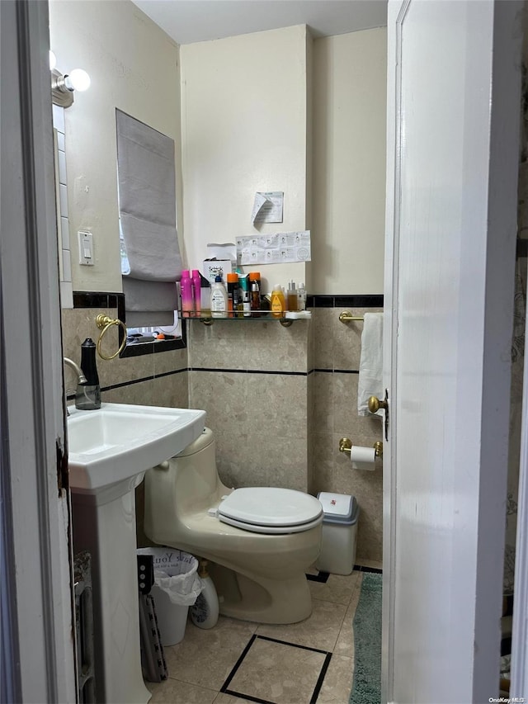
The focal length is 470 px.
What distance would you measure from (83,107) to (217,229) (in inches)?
30.7

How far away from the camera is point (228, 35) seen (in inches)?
83.8

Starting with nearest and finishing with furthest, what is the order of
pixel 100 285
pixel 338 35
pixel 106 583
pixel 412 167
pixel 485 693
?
pixel 485 693, pixel 412 167, pixel 106 583, pixel 100 285, pixel 338 35

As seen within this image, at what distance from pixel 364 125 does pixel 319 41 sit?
1.46 feet

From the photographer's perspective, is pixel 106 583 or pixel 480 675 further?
pixel 106 583

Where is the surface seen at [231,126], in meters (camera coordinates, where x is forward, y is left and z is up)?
(2.19, 0.15, 1.06)

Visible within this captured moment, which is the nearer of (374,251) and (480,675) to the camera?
(480,675)

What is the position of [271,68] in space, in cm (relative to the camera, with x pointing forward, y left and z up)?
(211, -3, 128)

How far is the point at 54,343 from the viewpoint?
604 mm

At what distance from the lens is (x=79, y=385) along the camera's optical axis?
5.14ft

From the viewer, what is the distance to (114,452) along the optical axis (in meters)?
1.13

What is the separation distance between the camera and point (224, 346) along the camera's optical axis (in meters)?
2.29

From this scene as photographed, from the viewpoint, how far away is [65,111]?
5.12 feet

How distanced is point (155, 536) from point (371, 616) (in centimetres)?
92

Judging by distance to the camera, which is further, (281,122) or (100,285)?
(281,122)

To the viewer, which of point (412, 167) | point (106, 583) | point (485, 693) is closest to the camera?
point (485, 693)

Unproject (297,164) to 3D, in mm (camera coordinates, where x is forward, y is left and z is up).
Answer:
(2107, -151, 845)

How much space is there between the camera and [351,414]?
88.6 inches

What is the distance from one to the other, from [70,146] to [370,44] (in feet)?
4.56

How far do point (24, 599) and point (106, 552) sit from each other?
762 millimetres

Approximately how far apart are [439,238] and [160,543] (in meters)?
1.63

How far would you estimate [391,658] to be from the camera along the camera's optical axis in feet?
3.74

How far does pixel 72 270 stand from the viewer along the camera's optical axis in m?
1.61
